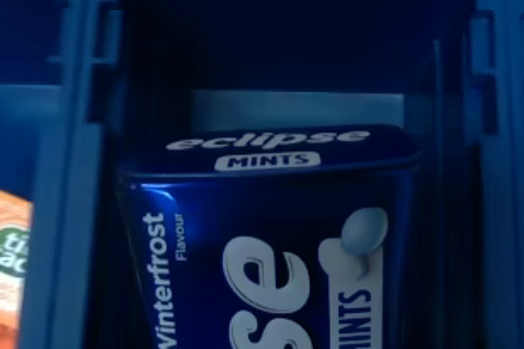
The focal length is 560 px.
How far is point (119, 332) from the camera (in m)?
0.134
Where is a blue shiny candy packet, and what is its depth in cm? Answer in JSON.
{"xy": [267, 211], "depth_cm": 6.6}
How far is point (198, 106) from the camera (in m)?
0.203
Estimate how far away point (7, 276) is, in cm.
16.1
